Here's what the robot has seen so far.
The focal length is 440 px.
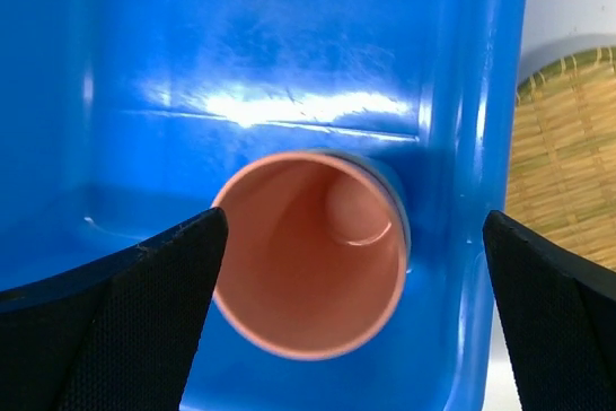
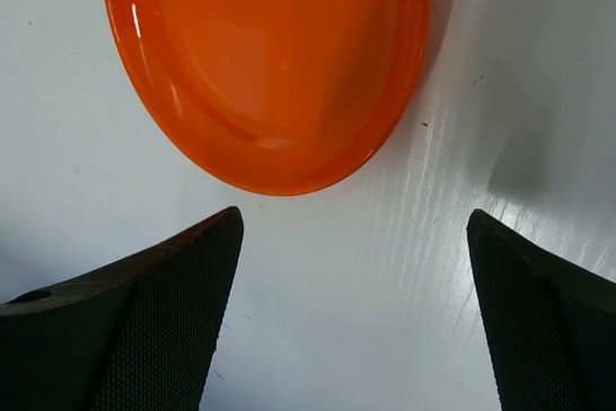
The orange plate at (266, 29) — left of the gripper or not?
Yes

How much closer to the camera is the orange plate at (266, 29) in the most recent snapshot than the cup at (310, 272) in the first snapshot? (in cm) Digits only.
7.7

